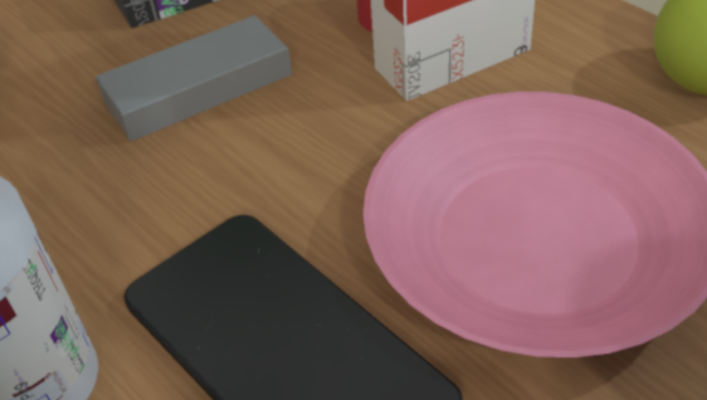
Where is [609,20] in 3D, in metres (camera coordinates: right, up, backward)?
(0.163, 0.114, -0.547)

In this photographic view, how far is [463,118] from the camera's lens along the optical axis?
45.9cm

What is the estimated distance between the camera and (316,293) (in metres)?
0.40

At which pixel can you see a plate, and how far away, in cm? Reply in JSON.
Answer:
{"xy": [546, 224], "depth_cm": 42.6}

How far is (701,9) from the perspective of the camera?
17.79 inches

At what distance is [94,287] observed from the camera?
1.392ft

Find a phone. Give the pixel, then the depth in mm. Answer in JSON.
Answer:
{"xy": [293, 359], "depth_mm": 378}

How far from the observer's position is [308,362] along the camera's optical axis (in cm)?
37.6

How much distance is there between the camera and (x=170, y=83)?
49.7cm

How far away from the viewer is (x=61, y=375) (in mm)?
360

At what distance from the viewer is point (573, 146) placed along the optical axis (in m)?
0.45

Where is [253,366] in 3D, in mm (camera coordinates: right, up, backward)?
(-43, -71, -377)
